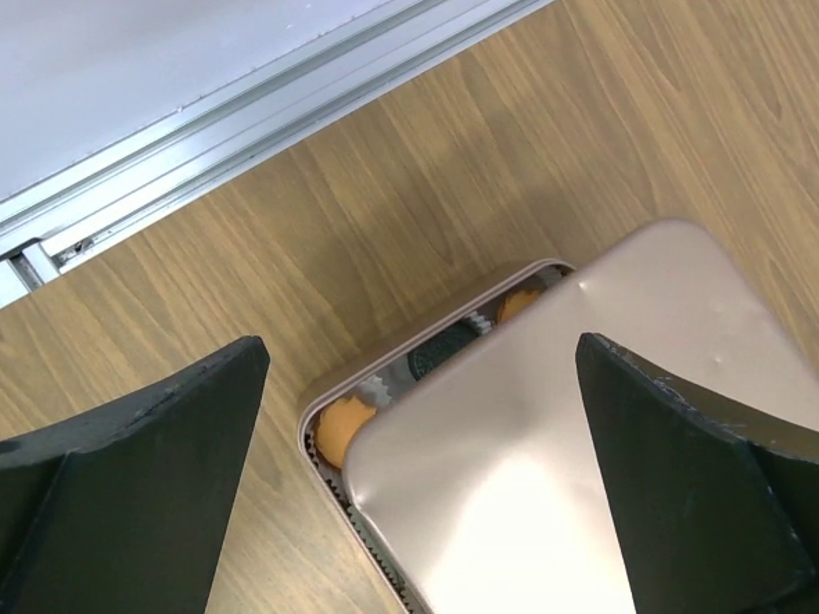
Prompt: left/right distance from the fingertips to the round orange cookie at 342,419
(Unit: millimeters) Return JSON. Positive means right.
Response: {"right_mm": -45}

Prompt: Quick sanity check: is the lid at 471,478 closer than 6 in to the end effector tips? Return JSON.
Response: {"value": true}

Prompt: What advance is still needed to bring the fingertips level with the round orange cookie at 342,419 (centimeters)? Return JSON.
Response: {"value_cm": 6}

